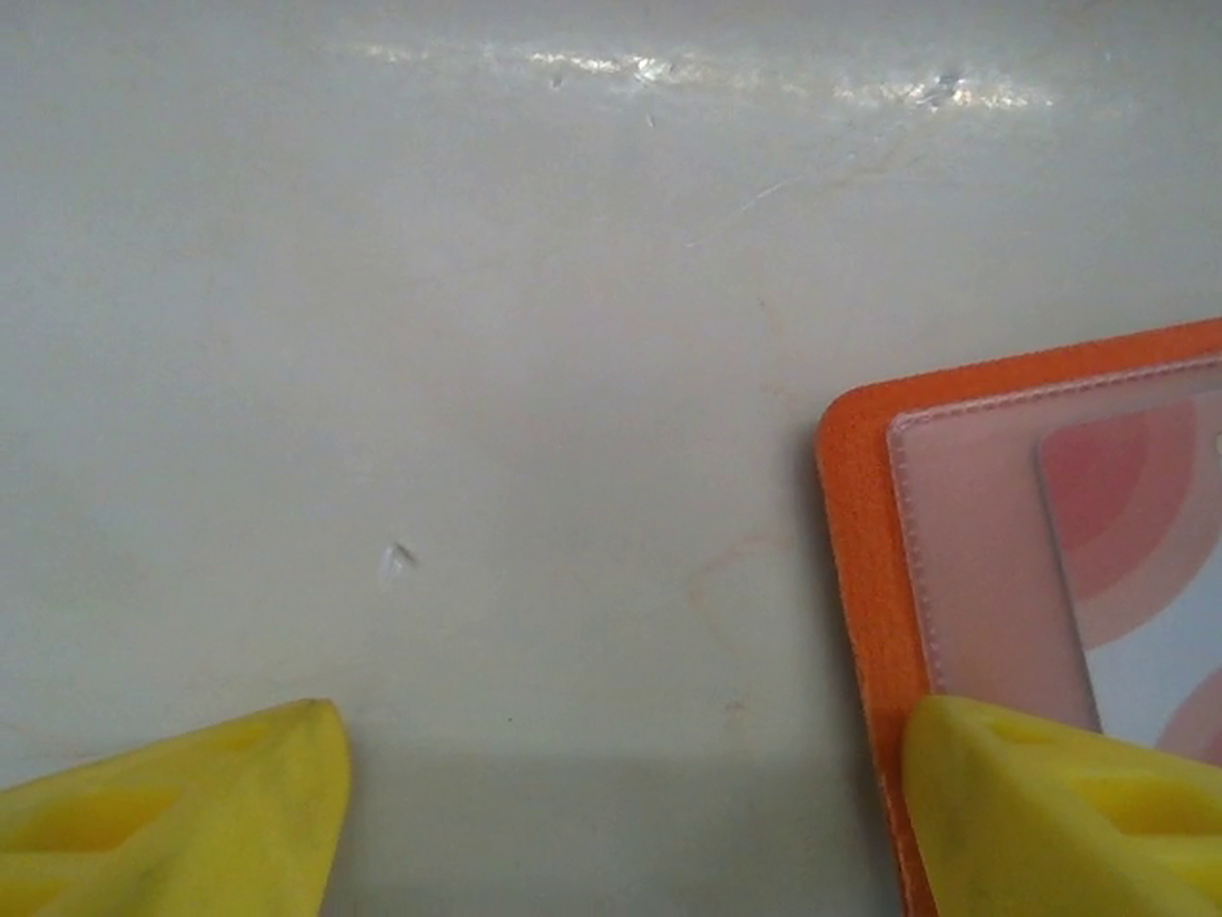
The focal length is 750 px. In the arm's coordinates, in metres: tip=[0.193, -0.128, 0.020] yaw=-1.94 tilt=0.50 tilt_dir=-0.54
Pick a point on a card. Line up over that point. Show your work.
Card: pixel (1131, 478)
Going straight down, the gripper lands at: (619, 718)
Gap right in the image ≈ 0.069 m
Gap up in the image ≈ 0.031 m
Image right, in the arm's axes = (cos(yaw), sin(yaw)) = (cos(-1.94), sin(-1.94)) = (-0.361, -0.933)
Image up, in the arm's axes = (-sin(yaw), cos(yaw)) = (0.933, -0.361)
Move = gap right × image right + gap up × image up = 0.069 × (-0.361, -0.933) + 0.031 × (0.933, -0.361) = (0.004, -0.076) m
Goal = tip + move = (0.193, -0.128) + (0.004, -0.076) = (0.197, -0.204) m
Length of the move = √(0.004² + (-0.076)²) = 0.076 m
Lined up to begin with (within 0.02 m)? 0.076 ≥ 0.02, so no
